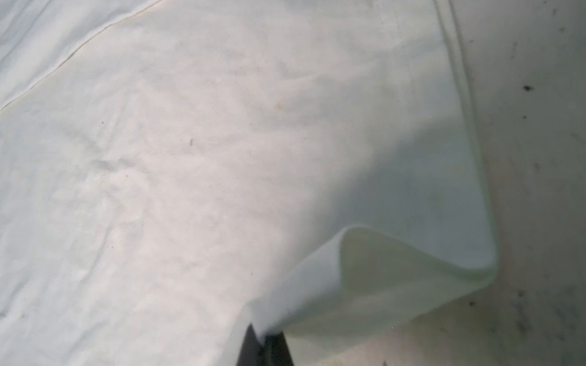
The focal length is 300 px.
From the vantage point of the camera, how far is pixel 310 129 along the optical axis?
14.1 centimetres

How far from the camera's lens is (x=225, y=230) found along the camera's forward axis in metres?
0.154

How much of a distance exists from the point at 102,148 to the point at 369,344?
19.1 cm

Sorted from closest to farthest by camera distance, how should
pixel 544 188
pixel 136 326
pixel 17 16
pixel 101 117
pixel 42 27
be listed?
pixel 544 188, pixel 136 326, pixel 101 117, pixel 42 27, pixel 17 16

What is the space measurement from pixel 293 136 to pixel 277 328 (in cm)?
8.0

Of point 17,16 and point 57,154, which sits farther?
point 17,16

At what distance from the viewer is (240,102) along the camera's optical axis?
0.155m

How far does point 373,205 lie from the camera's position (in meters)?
0.131

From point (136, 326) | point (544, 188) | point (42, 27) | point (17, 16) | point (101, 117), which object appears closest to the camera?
point (544, 188)

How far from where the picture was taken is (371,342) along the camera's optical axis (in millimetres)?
129

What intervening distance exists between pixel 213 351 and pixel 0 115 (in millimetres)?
290

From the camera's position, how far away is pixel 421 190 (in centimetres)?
12.4

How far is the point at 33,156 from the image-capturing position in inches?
8.87

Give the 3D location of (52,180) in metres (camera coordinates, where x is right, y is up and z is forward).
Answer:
(-0.184, 0.002, 0.213)

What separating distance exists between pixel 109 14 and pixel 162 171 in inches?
4.66

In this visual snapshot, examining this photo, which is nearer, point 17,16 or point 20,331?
point 20,331

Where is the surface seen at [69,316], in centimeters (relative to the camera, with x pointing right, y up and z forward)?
(-15.5, -8.7, 19.8)

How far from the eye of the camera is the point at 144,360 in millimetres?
171

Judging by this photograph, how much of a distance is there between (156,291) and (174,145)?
0.260ft

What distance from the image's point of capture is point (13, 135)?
24.1 centimetres

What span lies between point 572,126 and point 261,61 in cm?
12.2

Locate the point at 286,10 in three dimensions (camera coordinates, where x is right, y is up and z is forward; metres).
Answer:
(-0.003, 0.081, 0.148)

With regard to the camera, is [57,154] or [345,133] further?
[57,154]
